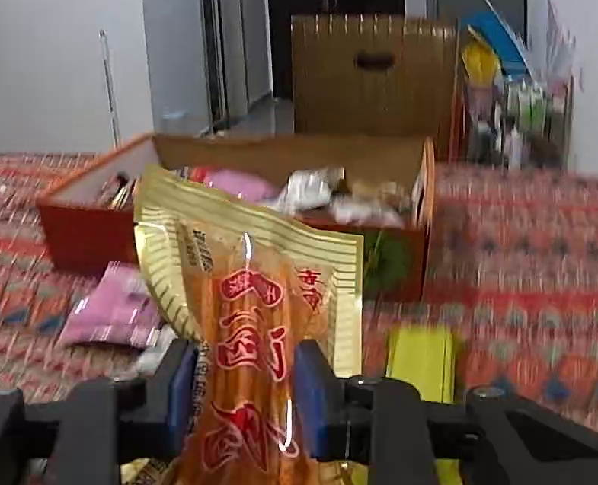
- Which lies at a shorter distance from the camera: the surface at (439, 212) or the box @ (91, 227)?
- the box @ (91, 227)
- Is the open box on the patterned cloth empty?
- No, the box contains several items.
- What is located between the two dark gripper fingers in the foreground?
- A packaged snack
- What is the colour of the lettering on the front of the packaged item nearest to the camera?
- Red with a white outline
